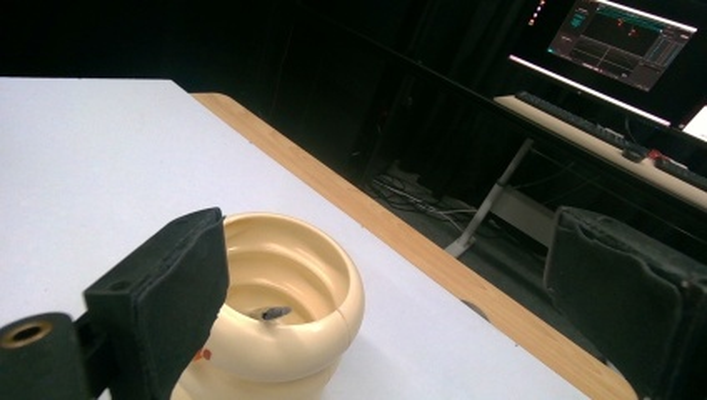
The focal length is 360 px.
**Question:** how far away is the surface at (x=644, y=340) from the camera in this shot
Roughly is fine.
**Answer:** 6 cm

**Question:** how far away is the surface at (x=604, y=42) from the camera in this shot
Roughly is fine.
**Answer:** 131 cm

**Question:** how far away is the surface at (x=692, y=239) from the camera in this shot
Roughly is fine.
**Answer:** 135 cm

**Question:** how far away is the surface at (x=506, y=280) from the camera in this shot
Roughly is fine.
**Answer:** 178 cm

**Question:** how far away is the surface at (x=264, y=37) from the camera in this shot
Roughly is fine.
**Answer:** 139 cm

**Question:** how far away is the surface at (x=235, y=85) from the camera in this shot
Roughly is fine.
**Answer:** 145 cm

